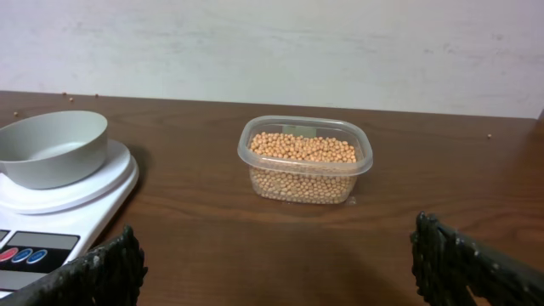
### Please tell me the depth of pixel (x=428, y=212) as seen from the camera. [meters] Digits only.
0.342

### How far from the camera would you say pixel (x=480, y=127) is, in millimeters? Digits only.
543

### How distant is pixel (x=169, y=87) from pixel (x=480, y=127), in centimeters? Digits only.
64.8

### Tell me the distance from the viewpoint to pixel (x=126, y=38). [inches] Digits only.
21.7

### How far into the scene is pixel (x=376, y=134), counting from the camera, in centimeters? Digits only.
50.8

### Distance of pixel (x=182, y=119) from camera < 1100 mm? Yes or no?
Yes

